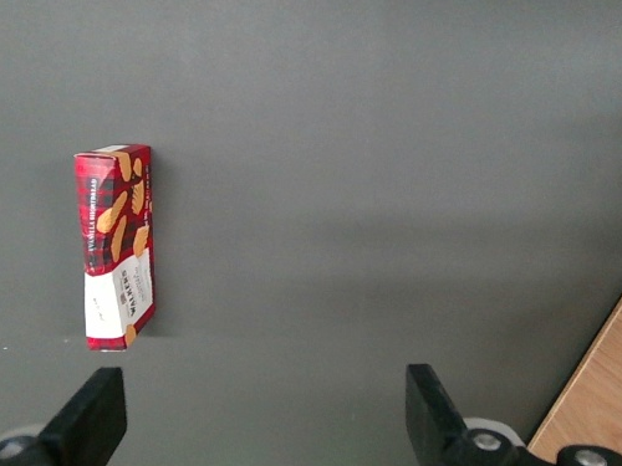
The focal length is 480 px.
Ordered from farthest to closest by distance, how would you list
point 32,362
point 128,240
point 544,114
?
point 32,362 → point 544,114 → point 128,240

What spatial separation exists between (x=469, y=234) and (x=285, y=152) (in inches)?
9.20

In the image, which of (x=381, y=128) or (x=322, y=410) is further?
(x=322, y=410)

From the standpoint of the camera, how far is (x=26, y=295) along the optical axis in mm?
559

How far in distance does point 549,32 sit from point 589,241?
0.243 m

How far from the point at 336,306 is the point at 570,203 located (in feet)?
0.970

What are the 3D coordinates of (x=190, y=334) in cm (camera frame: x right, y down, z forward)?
(-14.6, 12.4, 58.7)

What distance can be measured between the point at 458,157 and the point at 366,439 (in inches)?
15.02

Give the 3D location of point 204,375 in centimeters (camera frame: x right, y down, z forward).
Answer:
(-13.3, 17.8, 60.3)

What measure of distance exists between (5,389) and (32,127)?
331 millimetres

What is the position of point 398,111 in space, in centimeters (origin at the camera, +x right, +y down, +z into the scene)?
(9.5, -13.3, 52.3)

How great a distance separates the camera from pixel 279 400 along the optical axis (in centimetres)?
62.1

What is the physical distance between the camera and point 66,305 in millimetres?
565

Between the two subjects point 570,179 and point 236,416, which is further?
point 236,416

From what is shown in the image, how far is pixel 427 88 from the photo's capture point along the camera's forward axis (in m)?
0.517

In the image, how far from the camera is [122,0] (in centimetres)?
47.9

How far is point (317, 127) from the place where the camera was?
20.64 inches

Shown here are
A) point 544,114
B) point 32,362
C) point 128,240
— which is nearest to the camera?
point 128,240

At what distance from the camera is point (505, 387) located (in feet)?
2.066

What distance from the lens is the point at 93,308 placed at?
1.630 feet

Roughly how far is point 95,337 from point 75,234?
0.409 feet

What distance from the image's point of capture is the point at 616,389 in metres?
0.549

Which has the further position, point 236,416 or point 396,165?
point 236,416
